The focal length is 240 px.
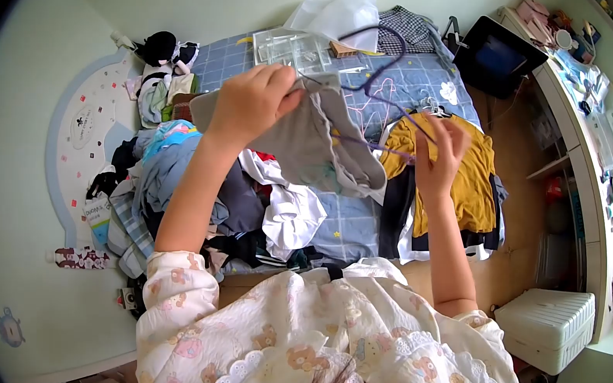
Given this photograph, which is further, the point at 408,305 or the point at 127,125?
the point at 127,125

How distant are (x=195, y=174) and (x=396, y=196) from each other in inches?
29.89

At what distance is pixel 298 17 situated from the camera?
113.4 cm

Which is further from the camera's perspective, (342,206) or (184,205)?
(342,206)

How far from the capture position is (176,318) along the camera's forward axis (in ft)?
0.693

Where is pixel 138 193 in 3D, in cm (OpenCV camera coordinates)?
(-73.7, -0.2, 85.9)

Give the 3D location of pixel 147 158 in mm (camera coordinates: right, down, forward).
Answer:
(-693, -152, 863)

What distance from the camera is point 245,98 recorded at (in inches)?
9.80

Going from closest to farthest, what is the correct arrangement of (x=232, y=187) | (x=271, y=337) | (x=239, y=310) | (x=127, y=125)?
(x=271, y=337) < (x=239, y=310) < (x=232, y=187) < (x=127, y=125)

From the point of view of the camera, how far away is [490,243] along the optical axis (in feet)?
2.679

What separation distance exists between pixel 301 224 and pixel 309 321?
710mm

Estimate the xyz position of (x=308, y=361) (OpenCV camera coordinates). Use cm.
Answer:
(-0.1, 15.2, 17.5)

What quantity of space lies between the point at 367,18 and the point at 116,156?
168.8 cm

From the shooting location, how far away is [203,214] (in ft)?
1.059

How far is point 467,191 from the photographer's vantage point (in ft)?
2.802

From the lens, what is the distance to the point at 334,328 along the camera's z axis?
0.258m

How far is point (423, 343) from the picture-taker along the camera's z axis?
0.572 feet

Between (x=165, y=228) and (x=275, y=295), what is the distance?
0.193 meters

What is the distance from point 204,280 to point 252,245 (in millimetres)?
691

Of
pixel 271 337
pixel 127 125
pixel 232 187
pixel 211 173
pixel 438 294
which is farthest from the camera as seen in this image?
pixel 127 125

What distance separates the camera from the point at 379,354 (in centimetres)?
19.1

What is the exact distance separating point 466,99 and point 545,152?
1141mm
